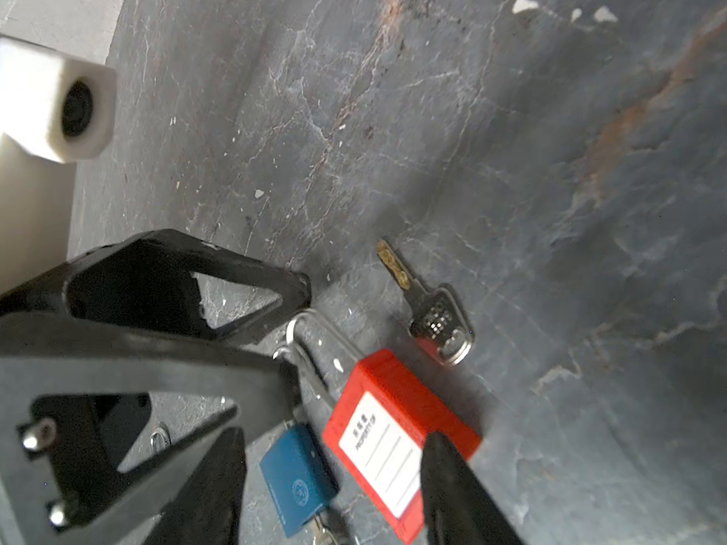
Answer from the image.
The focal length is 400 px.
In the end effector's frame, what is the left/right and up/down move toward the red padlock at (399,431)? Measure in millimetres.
right: 24 millimetres, then down: 33 millimetres
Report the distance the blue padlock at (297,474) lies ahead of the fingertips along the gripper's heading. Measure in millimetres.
around 55 millimetres
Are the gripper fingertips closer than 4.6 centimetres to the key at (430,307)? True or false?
false
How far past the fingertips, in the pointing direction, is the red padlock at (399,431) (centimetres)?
around 3 centimetres
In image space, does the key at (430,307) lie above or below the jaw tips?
above
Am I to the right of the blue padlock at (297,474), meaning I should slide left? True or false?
true
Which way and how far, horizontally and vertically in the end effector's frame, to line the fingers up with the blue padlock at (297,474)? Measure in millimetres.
left: 15 millimetres, then down: 95 millimetres
